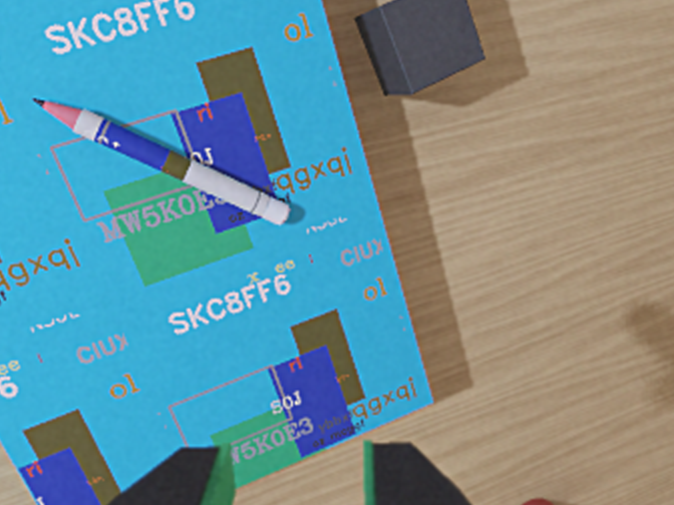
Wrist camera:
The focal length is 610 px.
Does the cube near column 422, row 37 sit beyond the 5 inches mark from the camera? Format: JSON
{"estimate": true}

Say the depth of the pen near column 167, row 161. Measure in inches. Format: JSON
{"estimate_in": 8.4}

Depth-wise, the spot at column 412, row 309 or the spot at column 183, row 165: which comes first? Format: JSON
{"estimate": "spot at column 183, row 165"}

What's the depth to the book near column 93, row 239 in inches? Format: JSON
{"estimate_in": 8.7}

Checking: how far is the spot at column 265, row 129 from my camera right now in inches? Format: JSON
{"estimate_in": 9.0}

